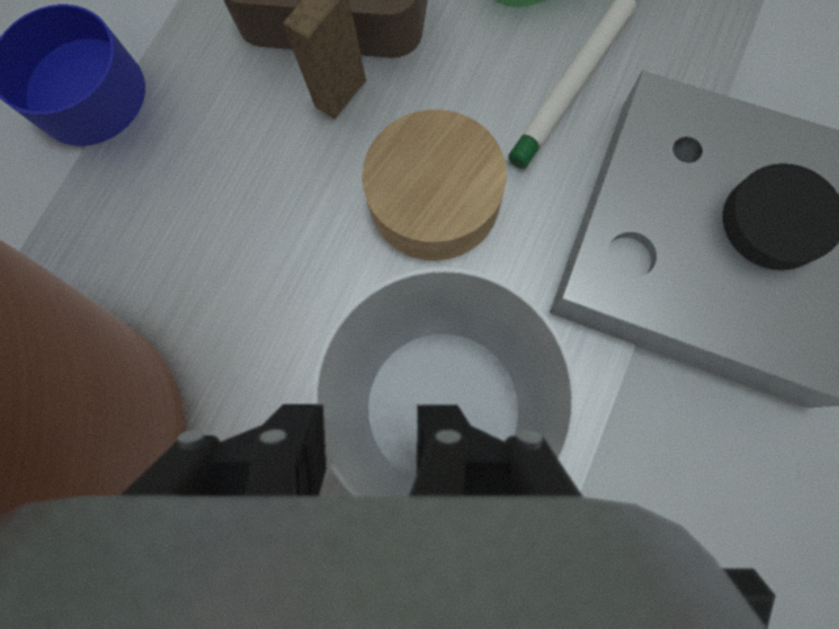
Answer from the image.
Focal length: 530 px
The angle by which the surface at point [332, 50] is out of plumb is 0 deg.
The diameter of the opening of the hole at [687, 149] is 11 mm.
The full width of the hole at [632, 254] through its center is 18 mm.
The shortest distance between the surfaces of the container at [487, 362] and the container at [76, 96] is 162 mm.
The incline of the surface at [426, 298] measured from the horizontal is 87 deg.
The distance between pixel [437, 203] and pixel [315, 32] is 76 mm.
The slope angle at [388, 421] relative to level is 0 deg.
